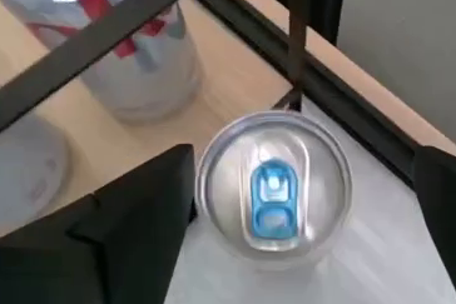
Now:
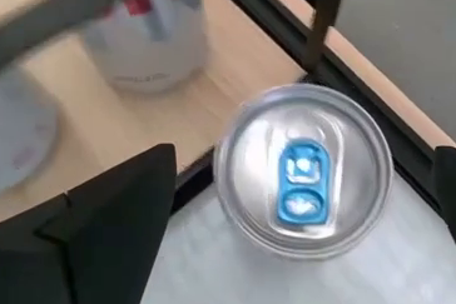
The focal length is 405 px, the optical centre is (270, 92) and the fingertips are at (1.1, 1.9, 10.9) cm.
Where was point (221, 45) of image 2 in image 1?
[210, 67]
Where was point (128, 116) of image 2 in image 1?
[131, 142]
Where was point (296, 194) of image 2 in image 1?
[268, 212]
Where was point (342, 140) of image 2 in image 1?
[308, 157]
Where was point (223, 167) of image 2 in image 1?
[203, 192]
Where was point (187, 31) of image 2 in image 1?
[175, 60]
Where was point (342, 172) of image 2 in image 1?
[310, 185]
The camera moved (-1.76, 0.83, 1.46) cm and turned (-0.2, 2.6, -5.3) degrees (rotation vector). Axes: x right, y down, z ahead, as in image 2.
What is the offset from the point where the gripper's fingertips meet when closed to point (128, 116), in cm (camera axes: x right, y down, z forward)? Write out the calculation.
Same point in image 1: (131, 142)
Lens distortion: small
Corrected for the turn = (131, 142) rotated by (0.2, -2.6, 5.3) degrees = (106, 127)
Disparity in x = 106 - 128 = -22 px
Pixels from centre = 106 - 270 = -164 px
Depth = (focal length * move right - pixels from centre * move ahead) / disparity = (405 * (-1.76) - (-164) * 1.46) / (-22) = (-712.8 - (-239.44)) / (-22) = -473.36 / (-22) = 21.5 cm
Right of the camera = (x - centre x) * depth / focal length = (128 - 270) * 21.5 / 405 = -7.5 cm
Down from the camera = (y - centre y) * depth / focal length = (116 - 92) * 21.5 / 405 = 1.3 cm
From the fingertips = (right, down, depth) - fingertips = (-7.5, 1.3, 21.5) - (1.1, 1.9, 10.9) = (-8.6, -0.6, 10.6) cm
Between the fingers? no
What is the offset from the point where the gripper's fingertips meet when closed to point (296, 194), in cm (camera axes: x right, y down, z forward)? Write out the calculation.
Same point in image 1: (268, 212)
Lens distortion: small
Corrected for the turn = (268, 212) rotated by (0.2, -2.6, 5.3) degrees = (239, 209)
Disparity in x = 239 - 296 = -57 px
Pixels from centre = 239 - 270 = -31 px
Depth = (focal length * move right - pixels from centre * move ahead) / disparity = (405 * (-1.76) - (-31) * 1.46) / (-57) = (-712.8 - (-45.26)) / (-57) = -667.54 / (-57) = 11.7 cm
Right of the camera = (x - centre x) * depth / focal length = (296 - 270) * 11.7 / 405 = 0.8 cm
Down from the camera = (y - centre y) * depth / focal length = (194 - 92) * 11.7 / 405 = 2.9 cm
From the fingertips = (right, down, depth) - fingertips = (0.8, 2.9, 11.7) - (1.1, 1.9, 10.9) = (-0.3, 1.0, 0.8) cm
Between the fingers? maybe
